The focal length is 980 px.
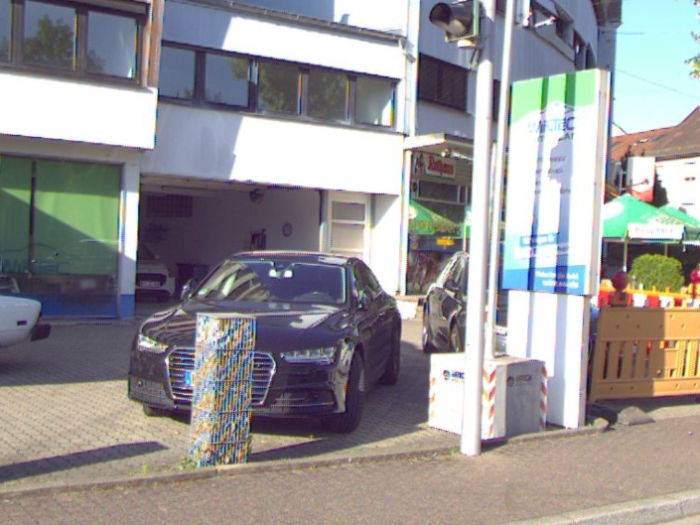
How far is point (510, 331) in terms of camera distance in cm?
926

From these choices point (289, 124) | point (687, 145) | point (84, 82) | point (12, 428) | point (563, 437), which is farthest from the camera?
point (687, 145)

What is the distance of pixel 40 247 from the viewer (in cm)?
1723

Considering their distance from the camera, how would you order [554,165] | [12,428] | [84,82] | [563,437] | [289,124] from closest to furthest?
[12,428], [563,437], [554,165], [84,82], [289,124]

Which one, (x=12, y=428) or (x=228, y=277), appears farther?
(x=228, y=277)

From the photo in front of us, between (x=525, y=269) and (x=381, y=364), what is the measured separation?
2407mm

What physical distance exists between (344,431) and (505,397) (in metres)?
1.40

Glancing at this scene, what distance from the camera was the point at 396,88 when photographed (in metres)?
21.6

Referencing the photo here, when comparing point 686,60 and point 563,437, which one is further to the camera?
point 686,60

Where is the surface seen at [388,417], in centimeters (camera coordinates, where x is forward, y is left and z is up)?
(854, -32, -130)

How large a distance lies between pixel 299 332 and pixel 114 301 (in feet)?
36.2

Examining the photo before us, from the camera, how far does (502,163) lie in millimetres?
9334

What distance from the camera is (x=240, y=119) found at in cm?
1940

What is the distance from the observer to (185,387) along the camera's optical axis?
6.52 meters

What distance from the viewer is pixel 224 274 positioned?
996cm

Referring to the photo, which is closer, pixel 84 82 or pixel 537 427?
pixel 537 427

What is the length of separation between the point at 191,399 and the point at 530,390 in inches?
129

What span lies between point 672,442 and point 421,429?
2068 mm

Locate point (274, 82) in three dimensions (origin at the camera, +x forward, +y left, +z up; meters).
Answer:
(24.16, 1.90, 4.27)

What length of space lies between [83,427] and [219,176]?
15.1 m

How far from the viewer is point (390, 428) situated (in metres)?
8.18

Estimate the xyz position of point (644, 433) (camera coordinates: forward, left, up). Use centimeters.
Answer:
(836, -246, -138)

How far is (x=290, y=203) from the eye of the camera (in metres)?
23.6
